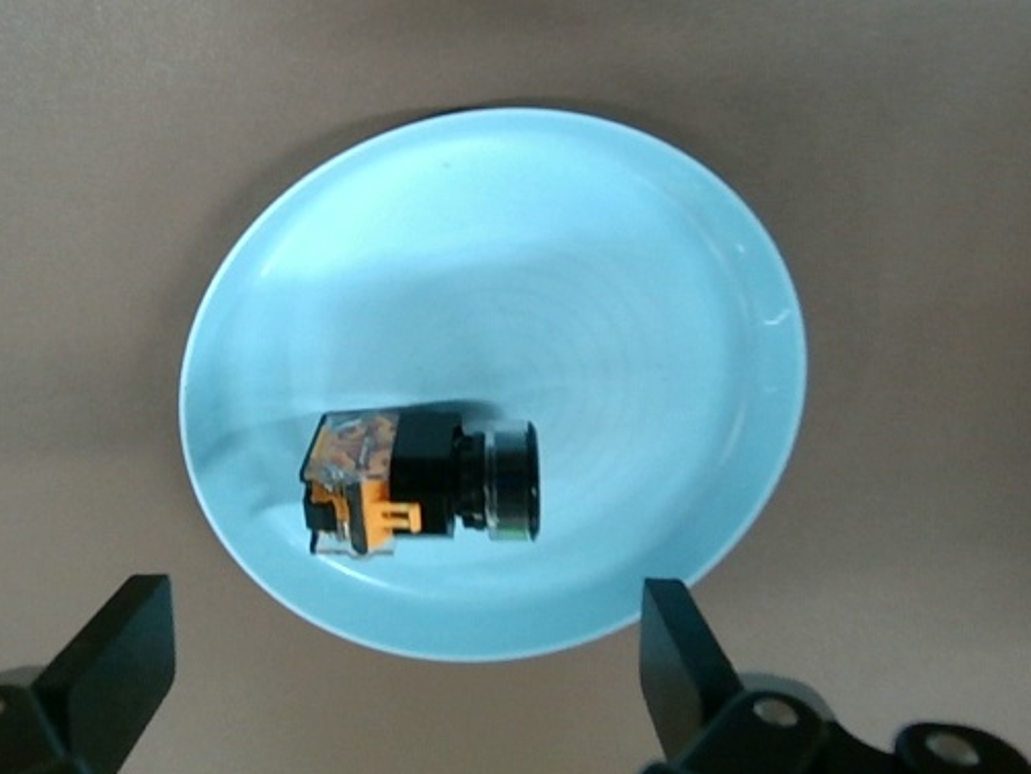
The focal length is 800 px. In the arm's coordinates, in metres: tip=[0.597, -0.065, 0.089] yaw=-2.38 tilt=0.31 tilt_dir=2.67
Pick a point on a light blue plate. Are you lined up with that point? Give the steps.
Light blue plate: at (539, 265)
Where the gripper would land: (393, 448)
Gap right in the picture ≈ 0.046 m
Gap up in the picture ≈ 0.046 m
Picture right, in the arm's axes = (cos(yaw), sin(yaw)) = (cos(-2.38), sin(-2.38)) = (-0.724, -0.690)
Picture up, in the arm's axes = (-sin(yaw), cos(yaw)) = (0.690, -0.724)
Move = gap right × picture right + gap up × picture up = 0.046 × (-0.724, -0.690) + 0.046 × (0.690, -0.724) = (-0.002, -0.065) m
New position = tip + move = (0.597, -0.065) + (-0.002, -0.065) = (0.595, -0.130) m
Distance to move = √((-0.002)² + (-0.065)²) = 0.065 m
Lined up (within 0.02 m)? 0.065 ≥ 0.02, so no
